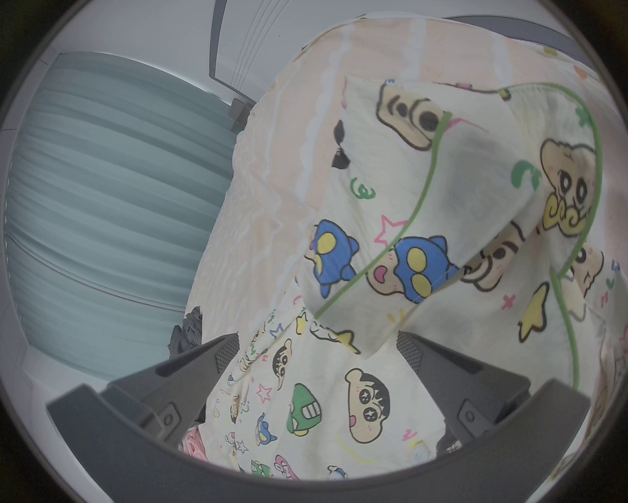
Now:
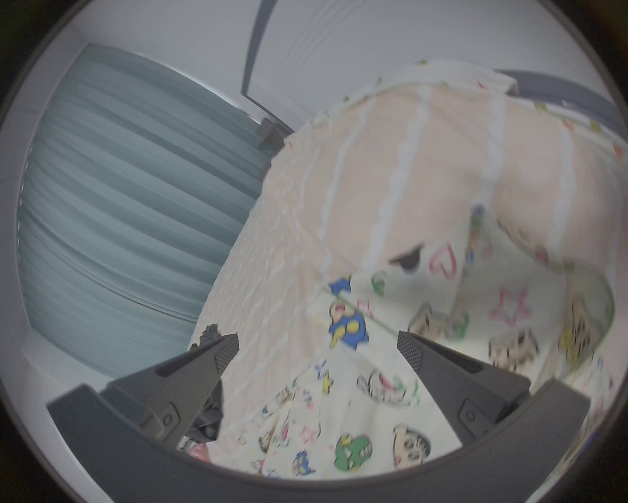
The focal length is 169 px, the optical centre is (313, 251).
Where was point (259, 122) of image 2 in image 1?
[230, 103]
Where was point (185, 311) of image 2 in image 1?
[173, 302]
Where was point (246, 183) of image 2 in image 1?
[222, 166]
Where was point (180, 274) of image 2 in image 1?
[163, 265]
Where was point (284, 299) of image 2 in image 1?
[247, 258]
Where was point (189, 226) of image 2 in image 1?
[167, 215]
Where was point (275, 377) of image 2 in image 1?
[241, 338]
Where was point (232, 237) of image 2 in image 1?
[211, 221]
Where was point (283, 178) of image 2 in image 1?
[243, 143]
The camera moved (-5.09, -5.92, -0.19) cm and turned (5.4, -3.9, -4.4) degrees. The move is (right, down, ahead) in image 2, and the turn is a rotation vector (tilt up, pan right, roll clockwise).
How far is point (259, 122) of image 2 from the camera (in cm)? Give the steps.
Same point in image 1: (230, 103)
Lens distortion: too large to triangulate
Depth: about 102.3 cm
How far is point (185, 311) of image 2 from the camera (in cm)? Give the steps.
Same point in image 1: (173, 302)
Lens distortion: too large to triangulate
Depth: about 124.9 cm
